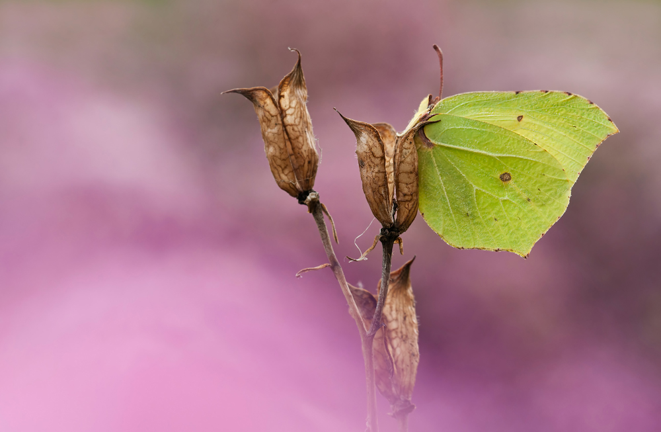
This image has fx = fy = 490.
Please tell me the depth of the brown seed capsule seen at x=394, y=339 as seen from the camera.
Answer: 7.7 centimeters
